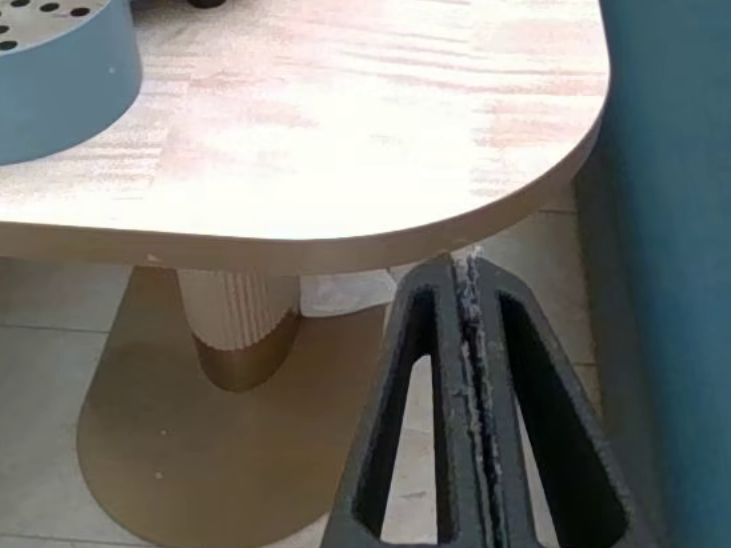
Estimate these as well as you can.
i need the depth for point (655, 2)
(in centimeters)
107.5 cm
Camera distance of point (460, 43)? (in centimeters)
43.6 cm
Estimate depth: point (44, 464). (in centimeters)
110.2 cm
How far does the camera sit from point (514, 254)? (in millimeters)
1334 mm
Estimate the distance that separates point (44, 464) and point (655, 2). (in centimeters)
96.9 cm
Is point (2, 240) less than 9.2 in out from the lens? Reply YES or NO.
NO
